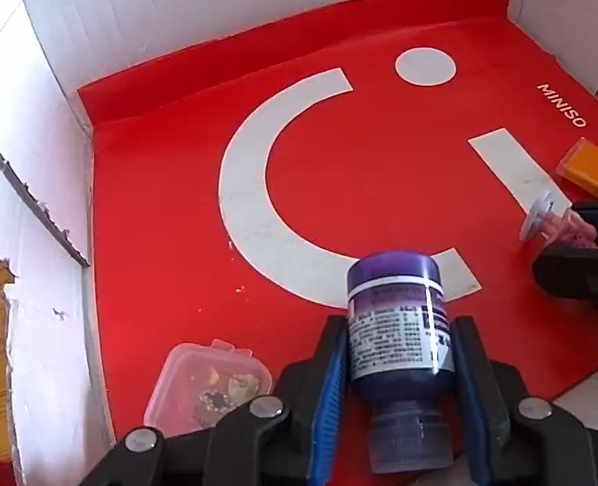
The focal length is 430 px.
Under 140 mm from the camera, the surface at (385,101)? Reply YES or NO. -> NO
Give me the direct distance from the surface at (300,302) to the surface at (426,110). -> 10.9 cm
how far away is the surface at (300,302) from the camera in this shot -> 14.2 cm
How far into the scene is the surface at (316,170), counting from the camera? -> 17.3 cm
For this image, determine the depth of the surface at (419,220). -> 15.3 cm
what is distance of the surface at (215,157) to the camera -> 18.5 cm
